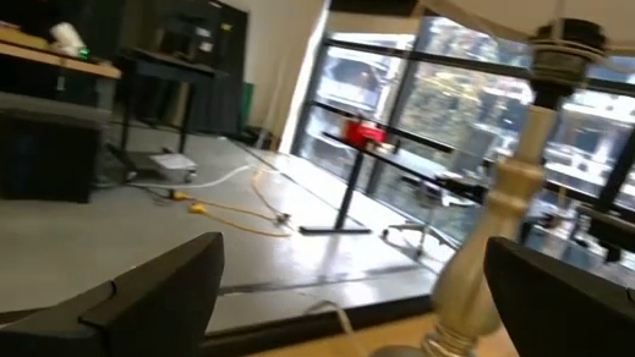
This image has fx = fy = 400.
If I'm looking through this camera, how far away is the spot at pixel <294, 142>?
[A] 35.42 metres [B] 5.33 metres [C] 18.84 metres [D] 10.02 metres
B
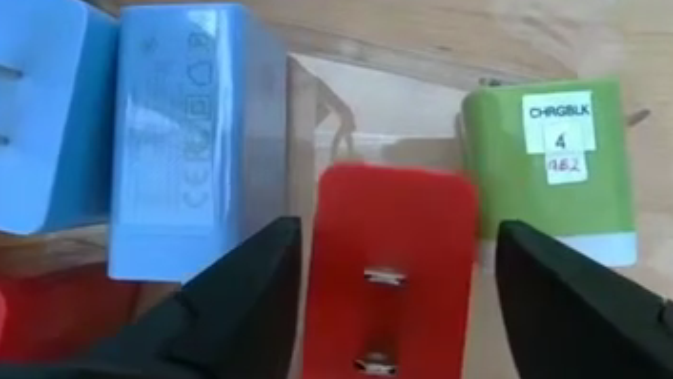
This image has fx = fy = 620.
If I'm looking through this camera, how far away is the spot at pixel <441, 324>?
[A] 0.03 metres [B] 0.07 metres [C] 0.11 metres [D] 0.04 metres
C
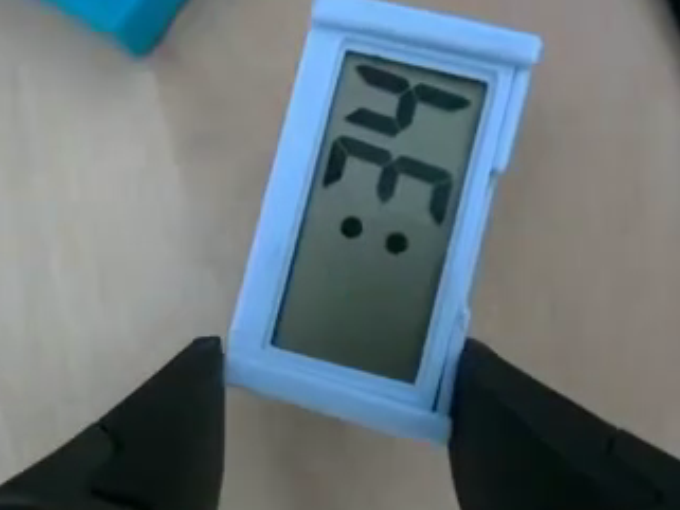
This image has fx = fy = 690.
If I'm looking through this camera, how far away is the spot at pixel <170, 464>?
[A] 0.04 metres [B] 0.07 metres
B
